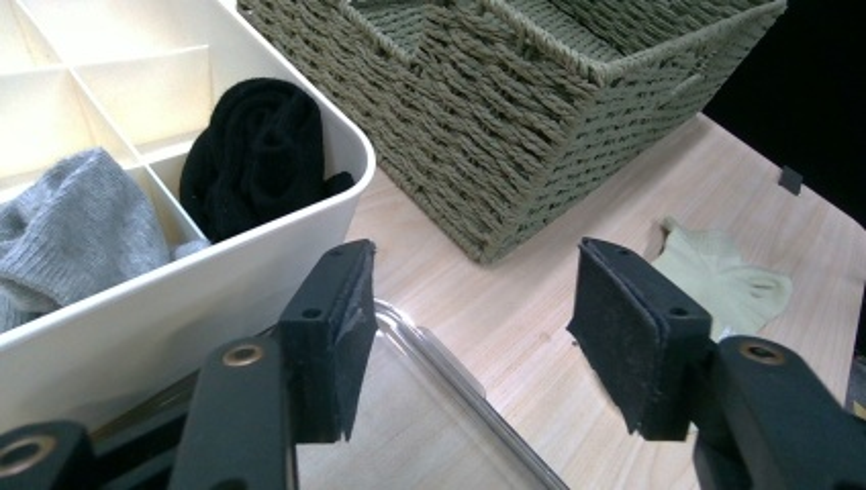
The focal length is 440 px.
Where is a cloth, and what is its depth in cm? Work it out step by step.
Position in the image: (254, 168)
Opposite edges: (180, 184), (321, 123)
Apparent size = √((321 - 180)² + (184 - 123)²) = 154 px
True size ≈ 5.5 cm
Distance = focal length · true size / apparent size = 440 · 5.5 / 154 = 15.7 cm
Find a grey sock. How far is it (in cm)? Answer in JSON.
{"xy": [82, 239], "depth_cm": 12.2}
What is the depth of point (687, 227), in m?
0.330
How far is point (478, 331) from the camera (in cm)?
21.9
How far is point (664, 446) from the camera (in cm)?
21.1
